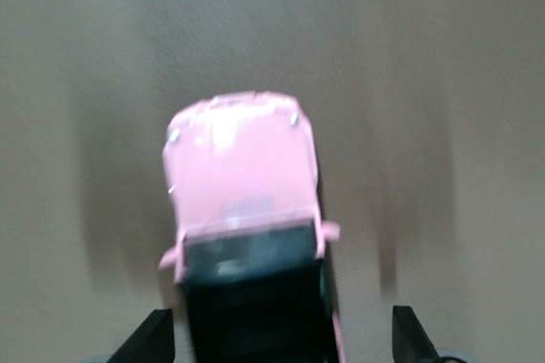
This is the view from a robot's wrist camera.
**Up or down, going by the wrist camera, to point the end effector at the toy seen at (243,190)?**
up

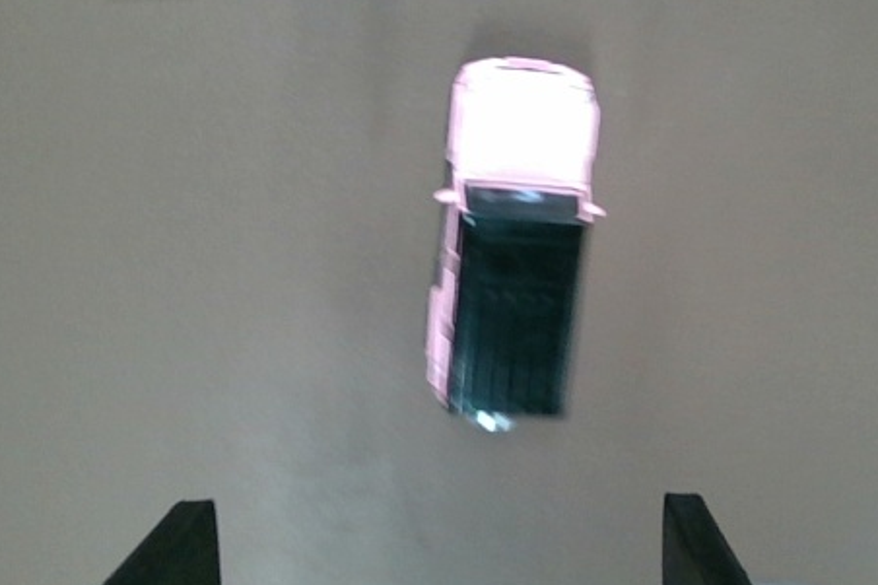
**Up or down, going by the wrist camera, to point the end effector at the pink jeep toy seen at (517,241)?**
up

